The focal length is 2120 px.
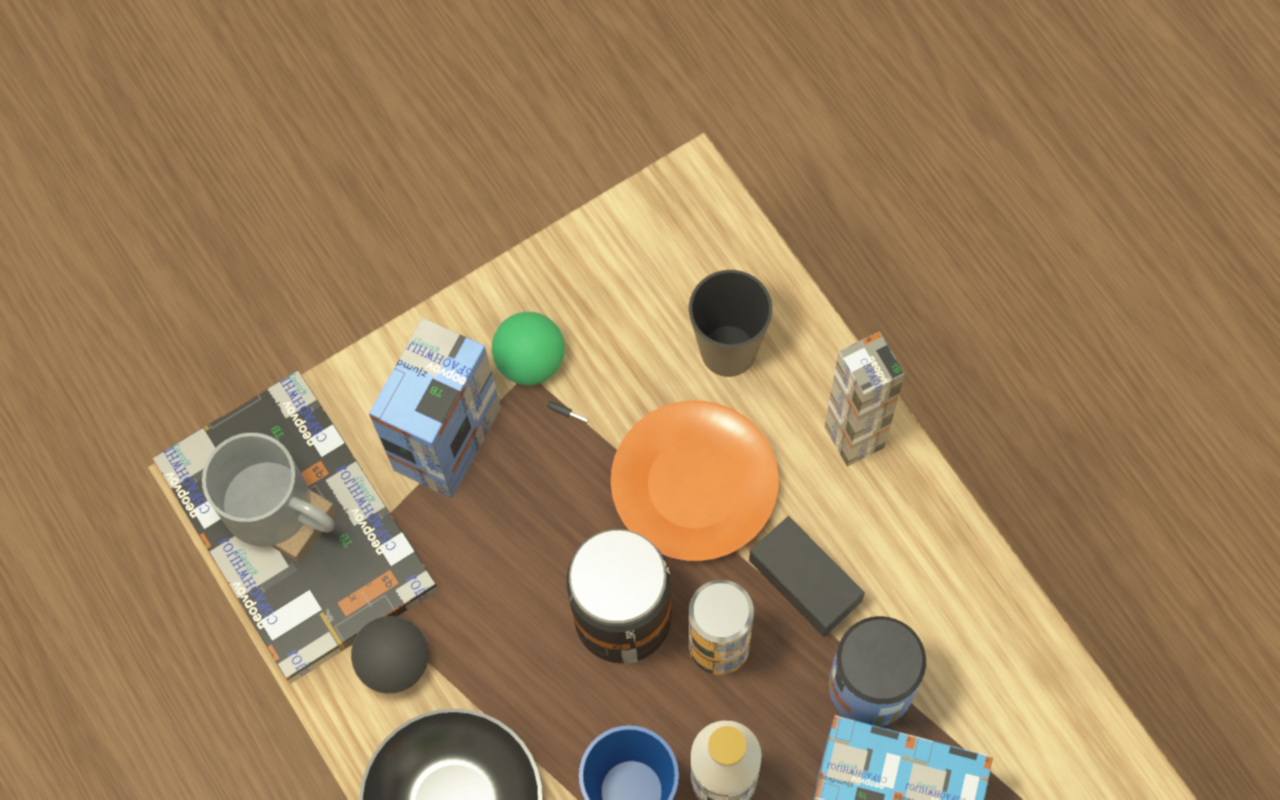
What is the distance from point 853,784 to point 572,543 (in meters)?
0.34

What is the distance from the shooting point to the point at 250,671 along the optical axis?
2519 millimetres

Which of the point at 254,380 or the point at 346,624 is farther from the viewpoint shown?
the point at 254,380

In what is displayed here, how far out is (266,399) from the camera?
6.301 feet

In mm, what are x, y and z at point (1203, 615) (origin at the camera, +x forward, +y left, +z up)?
(2515, -667, -255)

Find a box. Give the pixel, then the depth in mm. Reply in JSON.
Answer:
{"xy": [806, 576], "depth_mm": 1842}

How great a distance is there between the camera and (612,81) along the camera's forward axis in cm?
276.5

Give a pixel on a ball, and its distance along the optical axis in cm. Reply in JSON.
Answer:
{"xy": [528, 348], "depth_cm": 188.7}

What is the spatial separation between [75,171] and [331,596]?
109.8 cm

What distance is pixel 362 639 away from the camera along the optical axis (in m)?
1.81

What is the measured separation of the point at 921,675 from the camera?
1738 mm

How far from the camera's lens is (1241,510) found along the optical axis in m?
2.56

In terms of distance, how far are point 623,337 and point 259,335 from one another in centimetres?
83.9

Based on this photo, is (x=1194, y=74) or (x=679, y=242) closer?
(x=679, y=242)

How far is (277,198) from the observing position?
2.72 metres

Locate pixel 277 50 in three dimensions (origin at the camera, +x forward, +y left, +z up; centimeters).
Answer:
(279.1, 47.6, 45.9)

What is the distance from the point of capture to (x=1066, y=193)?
2.70m

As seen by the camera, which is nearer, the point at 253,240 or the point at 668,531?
the point at 668,531

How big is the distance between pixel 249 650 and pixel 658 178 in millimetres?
870
